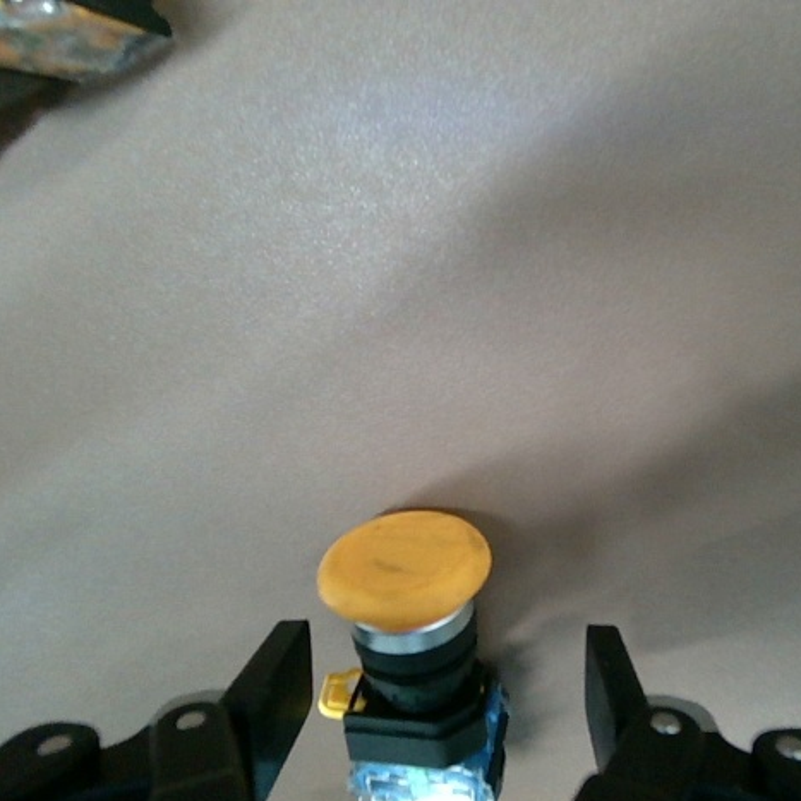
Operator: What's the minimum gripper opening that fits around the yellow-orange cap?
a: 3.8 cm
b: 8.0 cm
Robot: a
